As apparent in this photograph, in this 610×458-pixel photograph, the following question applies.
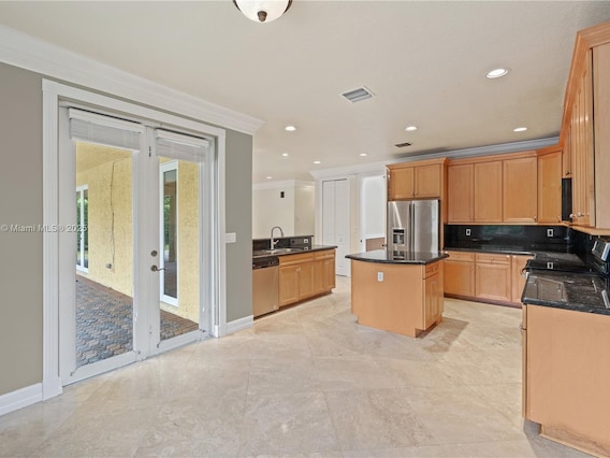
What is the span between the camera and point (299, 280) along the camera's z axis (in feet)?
15.5

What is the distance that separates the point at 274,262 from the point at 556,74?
3.47m

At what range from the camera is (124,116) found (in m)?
2.61

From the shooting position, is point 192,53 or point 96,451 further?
point 192,53

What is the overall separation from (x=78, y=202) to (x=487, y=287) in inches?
209

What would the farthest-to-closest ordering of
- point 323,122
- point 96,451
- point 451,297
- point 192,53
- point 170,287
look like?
point 451,297
point 323,122
point 170,287
point 192,53
point 96,451

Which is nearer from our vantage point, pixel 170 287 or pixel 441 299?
pixel 170 287

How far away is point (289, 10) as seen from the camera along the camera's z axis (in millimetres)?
1777

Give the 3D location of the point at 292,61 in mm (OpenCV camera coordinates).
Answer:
(-100, -1276, 2352)

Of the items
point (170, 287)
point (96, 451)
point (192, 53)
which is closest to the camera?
point (96, 451)

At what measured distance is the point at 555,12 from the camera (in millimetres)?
1866

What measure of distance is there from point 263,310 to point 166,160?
7.38 ft

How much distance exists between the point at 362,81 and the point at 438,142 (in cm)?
265

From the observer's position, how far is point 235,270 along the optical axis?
11.8ft

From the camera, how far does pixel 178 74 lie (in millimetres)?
2528

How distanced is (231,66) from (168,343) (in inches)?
104

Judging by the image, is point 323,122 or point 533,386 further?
point 323,122

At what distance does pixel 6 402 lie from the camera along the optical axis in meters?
2.00

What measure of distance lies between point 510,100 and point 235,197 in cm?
305

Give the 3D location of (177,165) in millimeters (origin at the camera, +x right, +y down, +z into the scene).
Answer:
(-1334, -665, 3158)

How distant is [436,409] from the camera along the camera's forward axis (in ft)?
7.10

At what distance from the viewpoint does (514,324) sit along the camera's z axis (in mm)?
3942

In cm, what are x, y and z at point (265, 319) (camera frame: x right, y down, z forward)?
(-53, 120, 405)
